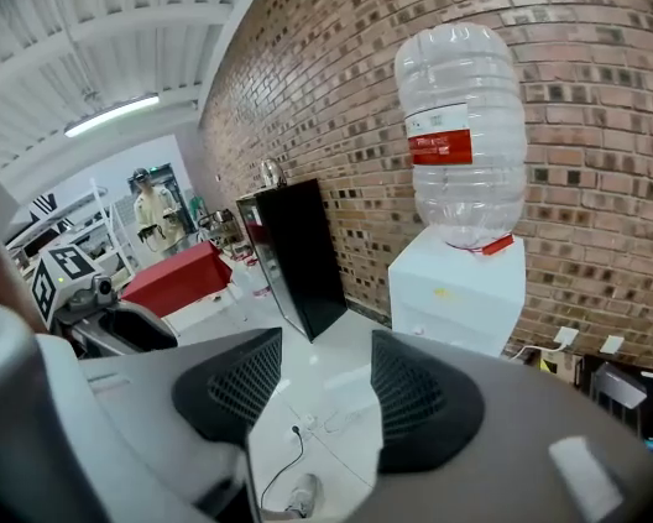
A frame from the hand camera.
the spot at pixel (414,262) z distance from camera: 0.423 m
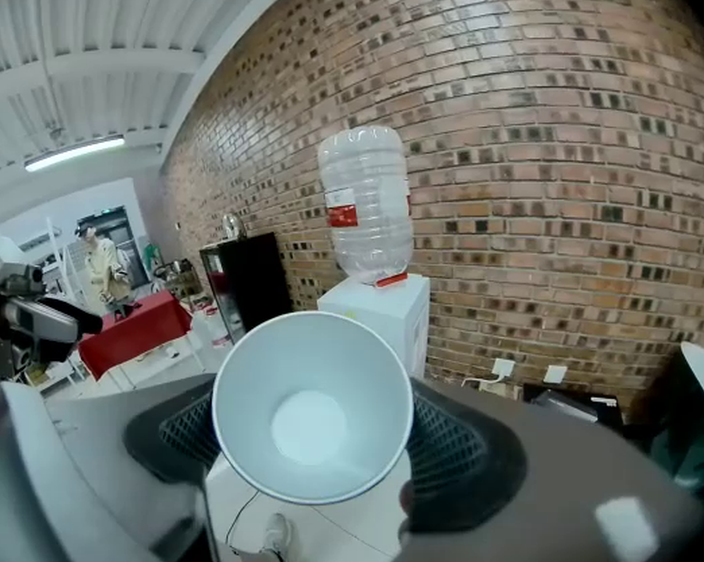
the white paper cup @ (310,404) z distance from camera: 0.096 m
